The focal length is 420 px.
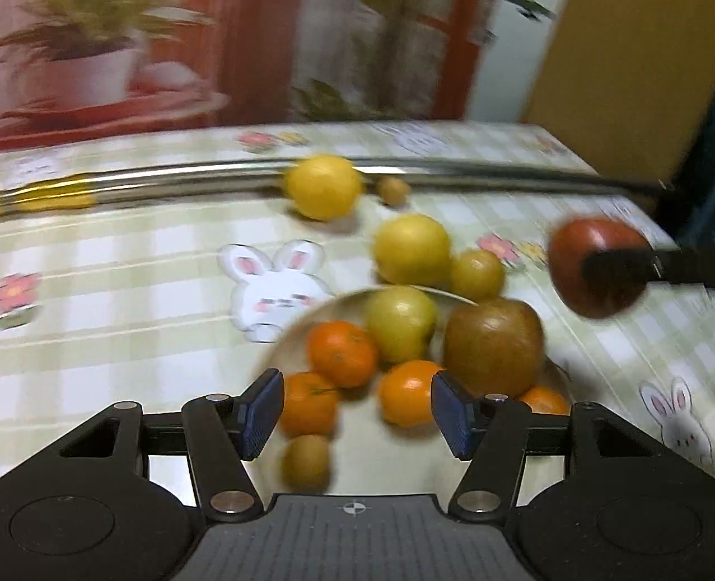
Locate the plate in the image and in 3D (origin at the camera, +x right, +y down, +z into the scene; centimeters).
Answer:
[302,327], at (-3.1, 2.1, 23.5)

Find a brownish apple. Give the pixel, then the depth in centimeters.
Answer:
[495, 347], 20.8 centimeters

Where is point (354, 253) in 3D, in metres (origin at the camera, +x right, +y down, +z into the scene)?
(-0.002, -0.028, 0.323)

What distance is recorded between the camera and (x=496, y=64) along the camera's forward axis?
3.399ft

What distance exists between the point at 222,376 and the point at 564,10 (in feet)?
2.381

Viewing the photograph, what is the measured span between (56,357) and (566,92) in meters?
0.777

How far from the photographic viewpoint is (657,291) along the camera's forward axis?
37.0 cm

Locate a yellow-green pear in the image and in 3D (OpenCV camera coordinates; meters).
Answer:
(401, 323), at (0.023, 0.018, 0.225)

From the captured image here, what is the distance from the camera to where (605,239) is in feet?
0.611

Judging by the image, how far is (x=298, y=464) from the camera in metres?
0.178

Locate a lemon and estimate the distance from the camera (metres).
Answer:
(412, 249), 0.273 metres

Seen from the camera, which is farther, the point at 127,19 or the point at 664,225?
the point at 664,225

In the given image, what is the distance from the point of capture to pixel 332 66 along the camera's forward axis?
0.623 m

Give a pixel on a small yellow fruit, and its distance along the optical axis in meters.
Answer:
[476, 274], 0.278 meters

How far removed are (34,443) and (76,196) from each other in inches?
8.33

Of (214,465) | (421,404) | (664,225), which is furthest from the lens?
(664,225)

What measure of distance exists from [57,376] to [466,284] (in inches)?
10.70

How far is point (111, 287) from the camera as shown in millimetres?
254

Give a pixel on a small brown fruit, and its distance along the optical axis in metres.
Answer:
(305, 460), 0.179 metres

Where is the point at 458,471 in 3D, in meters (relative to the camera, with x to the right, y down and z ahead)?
(0.055, 0.099, 0.209)

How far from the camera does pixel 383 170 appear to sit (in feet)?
1.233

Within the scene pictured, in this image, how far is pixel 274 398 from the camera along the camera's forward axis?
0.408 feet

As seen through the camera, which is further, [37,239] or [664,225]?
[664,225]
